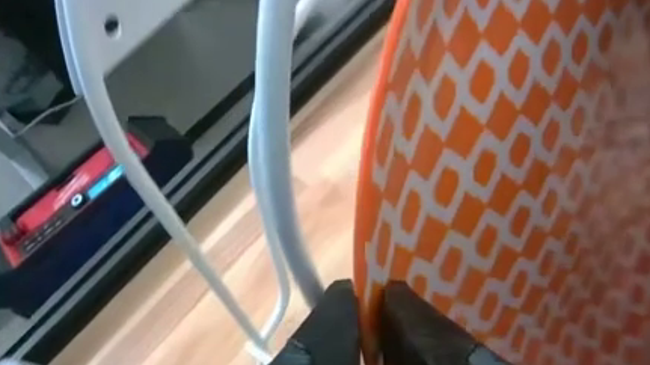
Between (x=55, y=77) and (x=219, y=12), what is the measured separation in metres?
0.70

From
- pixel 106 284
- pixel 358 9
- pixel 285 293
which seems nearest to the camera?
pixel 285 293

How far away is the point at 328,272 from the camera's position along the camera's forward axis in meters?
0.27

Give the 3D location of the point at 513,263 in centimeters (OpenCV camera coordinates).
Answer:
(5.1, 2.2, 13.2)

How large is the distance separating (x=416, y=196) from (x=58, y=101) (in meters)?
2.12

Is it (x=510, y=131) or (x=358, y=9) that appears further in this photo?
(x=358, y=9)

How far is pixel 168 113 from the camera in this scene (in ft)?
5.79

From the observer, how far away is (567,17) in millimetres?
123

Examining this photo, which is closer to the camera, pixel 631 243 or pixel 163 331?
pixel 631 243

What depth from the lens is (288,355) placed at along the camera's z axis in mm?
68

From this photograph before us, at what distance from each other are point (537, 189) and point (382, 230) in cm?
5.8

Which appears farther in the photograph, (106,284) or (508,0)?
(106,284)

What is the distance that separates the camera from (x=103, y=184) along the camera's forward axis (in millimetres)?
1050

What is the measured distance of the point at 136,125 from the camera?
44.54 inches

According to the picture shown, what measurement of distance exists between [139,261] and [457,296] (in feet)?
0.80

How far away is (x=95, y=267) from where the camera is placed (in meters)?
0.31

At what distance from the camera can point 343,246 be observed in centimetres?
28.0

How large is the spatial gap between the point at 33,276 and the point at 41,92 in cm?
115.2

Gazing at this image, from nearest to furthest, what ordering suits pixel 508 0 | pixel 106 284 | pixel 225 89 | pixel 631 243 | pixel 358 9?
1. pixel 508 0
2. pixel 631 243
3. pixel 106 284
4. pixel 358 9
5. pixel 225 89

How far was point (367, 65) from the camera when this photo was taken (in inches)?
14.42

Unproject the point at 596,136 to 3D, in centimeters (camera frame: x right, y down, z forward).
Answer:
(7.8, -1.3, 14.1)

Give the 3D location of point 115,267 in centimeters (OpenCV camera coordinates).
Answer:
(-13.3, 5.4, 30.5)

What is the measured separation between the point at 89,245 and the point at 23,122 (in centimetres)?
117.9
